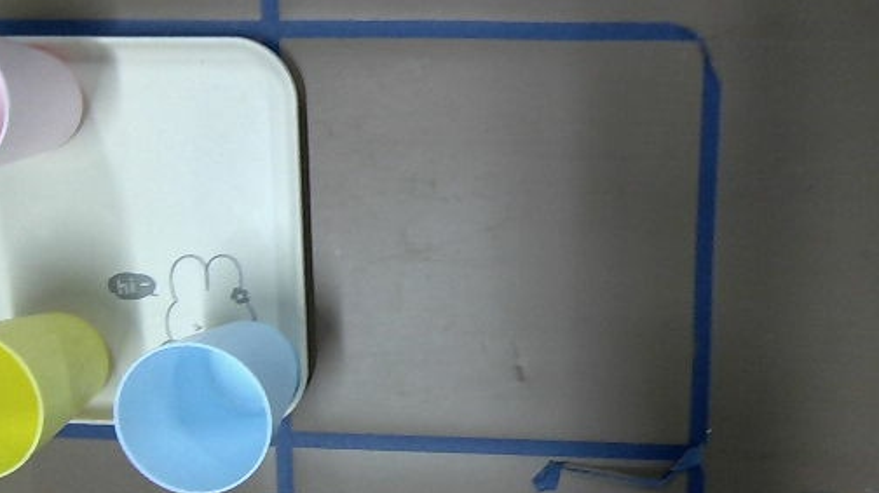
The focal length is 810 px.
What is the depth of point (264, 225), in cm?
45.4
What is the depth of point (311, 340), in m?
0.465
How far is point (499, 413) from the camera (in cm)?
46.5
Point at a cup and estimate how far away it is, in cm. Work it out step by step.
Position in the image: (2, 418)
Endpoints: (20, 317), (20, 465)
Apparent size = 465 - 317 = 148 px
Physical size: about 7.5 cm
Depth = focal length * physical size / apparent size = 810 * 7.5 / 148 = 41.0 cm
